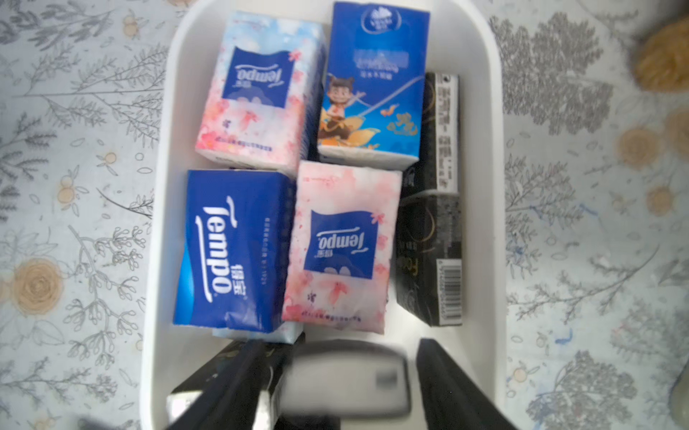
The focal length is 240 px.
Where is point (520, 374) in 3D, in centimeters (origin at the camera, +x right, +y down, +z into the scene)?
(12.5, 10.4, 16.8)

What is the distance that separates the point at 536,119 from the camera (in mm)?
180

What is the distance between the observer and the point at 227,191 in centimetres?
11.7

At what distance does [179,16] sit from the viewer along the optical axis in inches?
7.47

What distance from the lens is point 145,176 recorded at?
182mm

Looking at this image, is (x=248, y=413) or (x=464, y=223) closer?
(x=248, y=413)

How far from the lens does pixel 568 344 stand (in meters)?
0.169

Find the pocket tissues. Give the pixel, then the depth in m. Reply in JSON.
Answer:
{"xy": [235, 253], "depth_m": 0.114}

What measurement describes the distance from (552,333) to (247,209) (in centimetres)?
21.7

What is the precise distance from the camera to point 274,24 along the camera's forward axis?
0.126 m

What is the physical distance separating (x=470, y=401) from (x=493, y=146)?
98mm

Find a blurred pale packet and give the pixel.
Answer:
[347,376]

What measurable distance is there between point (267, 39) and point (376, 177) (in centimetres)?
8.8

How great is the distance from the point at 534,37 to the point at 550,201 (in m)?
0.118

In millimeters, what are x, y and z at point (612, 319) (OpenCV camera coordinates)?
(191, 69, 169)

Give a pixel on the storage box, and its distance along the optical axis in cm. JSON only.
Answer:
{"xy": [484, 149], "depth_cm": 11.7}

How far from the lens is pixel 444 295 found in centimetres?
12.3

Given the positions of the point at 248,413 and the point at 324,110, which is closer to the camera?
the point at 248,413

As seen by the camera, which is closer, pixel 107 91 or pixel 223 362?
pixel 223 362

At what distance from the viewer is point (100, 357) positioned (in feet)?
0.570
